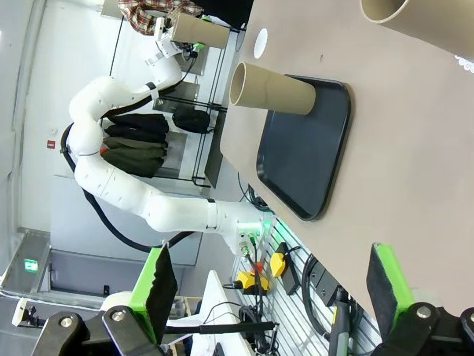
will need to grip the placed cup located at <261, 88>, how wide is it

My estimate is 7.1 centimetres.

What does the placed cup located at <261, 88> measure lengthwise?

close to 17.4 centimetres

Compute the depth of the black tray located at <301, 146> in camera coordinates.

Roughly 74.5 centimetres from the viewpoint.

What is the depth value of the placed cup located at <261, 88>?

About 66.0 centimetres from the camera.

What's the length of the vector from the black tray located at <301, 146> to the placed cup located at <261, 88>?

Around 15.8 centimetres.

